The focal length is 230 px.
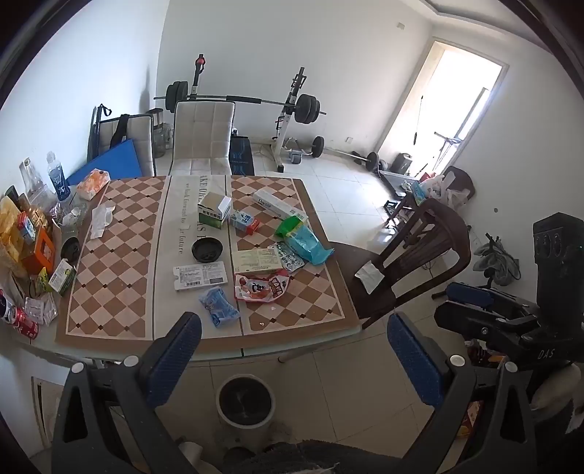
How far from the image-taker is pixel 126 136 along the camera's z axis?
2.873ft

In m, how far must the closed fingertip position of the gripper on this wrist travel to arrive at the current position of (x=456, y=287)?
0.19

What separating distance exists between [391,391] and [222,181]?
1.55 meters

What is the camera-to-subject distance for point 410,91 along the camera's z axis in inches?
88.71

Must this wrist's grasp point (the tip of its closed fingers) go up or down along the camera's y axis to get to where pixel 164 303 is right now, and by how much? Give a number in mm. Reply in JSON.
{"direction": "down", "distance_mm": 106}

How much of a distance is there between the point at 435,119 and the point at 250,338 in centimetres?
398.5

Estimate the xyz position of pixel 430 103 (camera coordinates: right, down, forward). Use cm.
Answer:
(210.2, -223.9, 244.5)

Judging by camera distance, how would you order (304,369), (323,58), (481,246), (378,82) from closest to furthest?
(304,369) → (481,246) → (323,58) → (378,82)

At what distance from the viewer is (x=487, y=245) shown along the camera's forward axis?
138.7 centimetres

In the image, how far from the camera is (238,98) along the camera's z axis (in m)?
1.73

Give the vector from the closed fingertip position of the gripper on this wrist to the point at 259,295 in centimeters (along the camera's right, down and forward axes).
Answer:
(-9.2, 9.0, 44.9)

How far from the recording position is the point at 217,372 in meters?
1.01

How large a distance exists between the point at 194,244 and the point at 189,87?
212.7cm

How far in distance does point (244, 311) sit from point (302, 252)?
25.4 centimetres

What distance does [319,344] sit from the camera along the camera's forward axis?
1.850ft

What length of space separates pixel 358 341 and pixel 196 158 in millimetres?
1661

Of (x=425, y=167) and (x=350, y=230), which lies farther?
(x=425, y=167)

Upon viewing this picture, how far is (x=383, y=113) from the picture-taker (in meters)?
2.58

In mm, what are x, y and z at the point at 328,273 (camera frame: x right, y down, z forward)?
(106, 79, 698)

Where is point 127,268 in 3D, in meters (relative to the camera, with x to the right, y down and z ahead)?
(-0.472, 0.056, 0.502)

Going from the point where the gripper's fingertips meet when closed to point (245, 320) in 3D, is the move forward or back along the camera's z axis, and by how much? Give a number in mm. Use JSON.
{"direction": "forward", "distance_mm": 401}

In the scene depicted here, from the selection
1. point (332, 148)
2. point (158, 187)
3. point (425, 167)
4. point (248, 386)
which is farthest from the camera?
point (425, 167)

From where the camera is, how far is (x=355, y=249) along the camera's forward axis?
126.6 cm

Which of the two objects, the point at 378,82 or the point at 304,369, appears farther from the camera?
the point at 378,82

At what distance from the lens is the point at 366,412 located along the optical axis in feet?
3.40

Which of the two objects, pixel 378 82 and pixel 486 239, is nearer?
pixel 486 239

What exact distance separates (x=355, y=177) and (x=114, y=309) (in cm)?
288.3
